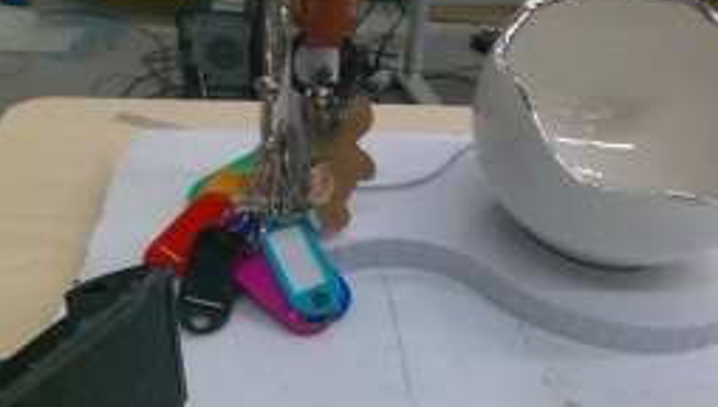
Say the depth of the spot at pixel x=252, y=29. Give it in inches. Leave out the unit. 56.5
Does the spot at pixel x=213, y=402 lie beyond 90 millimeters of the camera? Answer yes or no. Yes
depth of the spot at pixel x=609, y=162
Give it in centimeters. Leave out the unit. 30.2
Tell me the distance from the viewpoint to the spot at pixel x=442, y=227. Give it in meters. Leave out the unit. 0.283
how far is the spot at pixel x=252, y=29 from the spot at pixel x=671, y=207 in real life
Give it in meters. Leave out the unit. 1.328
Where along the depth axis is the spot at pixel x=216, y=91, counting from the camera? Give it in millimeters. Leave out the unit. 1494
